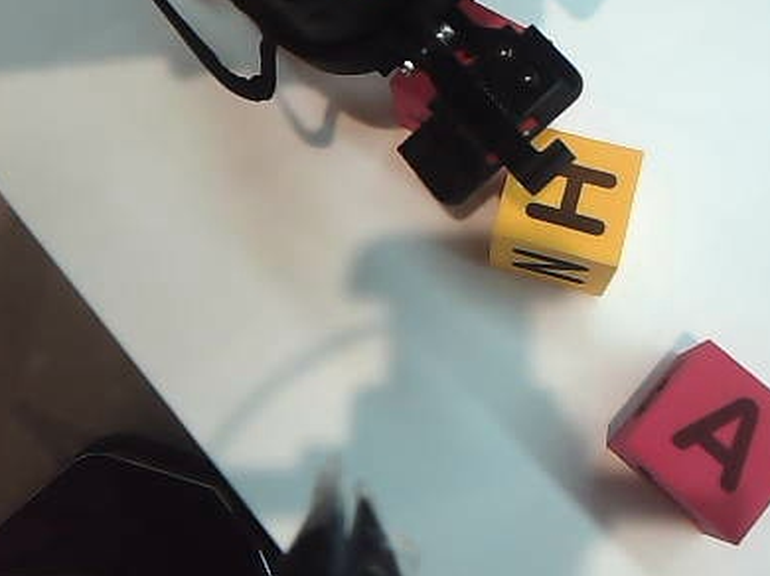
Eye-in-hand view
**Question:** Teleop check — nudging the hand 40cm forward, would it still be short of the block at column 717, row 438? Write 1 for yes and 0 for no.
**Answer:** 0

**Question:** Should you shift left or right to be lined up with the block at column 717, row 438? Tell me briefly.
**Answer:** Right.

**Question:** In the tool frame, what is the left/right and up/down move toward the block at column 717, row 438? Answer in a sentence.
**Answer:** Go 10.8cm right and 16.9cm down.

